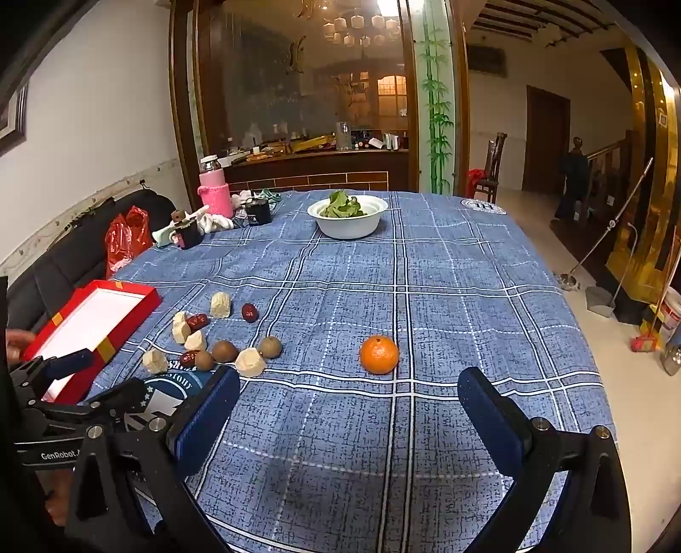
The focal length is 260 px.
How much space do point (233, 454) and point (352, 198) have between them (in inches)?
17.94

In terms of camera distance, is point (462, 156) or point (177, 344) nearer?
point (177, 344)

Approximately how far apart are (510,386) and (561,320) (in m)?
0.14

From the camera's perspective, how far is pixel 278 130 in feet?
4.40

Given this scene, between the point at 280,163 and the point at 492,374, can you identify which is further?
the point at 280,163

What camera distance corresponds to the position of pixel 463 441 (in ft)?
0.54

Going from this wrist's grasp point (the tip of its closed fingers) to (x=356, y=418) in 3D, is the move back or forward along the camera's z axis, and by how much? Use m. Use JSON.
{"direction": "forward", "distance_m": 0.066}

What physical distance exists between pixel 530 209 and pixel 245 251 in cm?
394.5

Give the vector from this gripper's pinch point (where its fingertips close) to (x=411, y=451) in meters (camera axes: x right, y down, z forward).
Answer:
(0.047, 0.082, 0.037)

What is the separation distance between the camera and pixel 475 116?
127.45 inches

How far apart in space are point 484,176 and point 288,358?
277.0 centimetres

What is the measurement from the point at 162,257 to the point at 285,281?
1.172ft

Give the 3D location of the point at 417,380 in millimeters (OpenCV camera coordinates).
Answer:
(62, 78, 220)

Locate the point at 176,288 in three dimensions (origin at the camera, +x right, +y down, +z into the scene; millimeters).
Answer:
(-292, -8, 381)

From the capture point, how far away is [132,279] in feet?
1.36

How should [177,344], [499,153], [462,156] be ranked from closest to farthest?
[177,344]
[462,156]
[499,153]

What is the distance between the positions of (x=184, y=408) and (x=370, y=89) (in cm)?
157.6

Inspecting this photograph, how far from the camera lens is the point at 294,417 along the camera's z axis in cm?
19.7

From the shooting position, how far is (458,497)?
0.424ft

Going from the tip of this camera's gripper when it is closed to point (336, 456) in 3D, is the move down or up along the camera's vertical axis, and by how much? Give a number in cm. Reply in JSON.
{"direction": "down", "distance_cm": 8.5}

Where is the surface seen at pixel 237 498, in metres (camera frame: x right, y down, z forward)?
(-0.081, 0.150, 0.135)

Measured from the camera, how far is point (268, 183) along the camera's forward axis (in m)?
1.30

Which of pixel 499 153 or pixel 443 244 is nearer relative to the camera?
pixel 443 244

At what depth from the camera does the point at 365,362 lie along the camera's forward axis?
226mm

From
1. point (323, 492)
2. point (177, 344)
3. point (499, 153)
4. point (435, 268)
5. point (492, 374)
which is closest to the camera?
point (323, 492)

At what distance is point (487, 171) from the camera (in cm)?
220.8

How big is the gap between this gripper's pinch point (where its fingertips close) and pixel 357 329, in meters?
0.15
